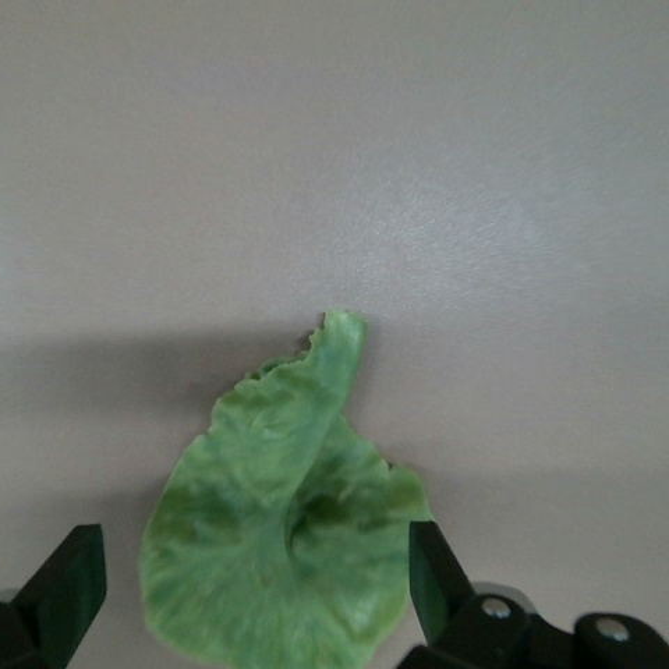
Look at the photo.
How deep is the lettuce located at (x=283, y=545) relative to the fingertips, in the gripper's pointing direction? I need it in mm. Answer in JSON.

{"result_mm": 26}

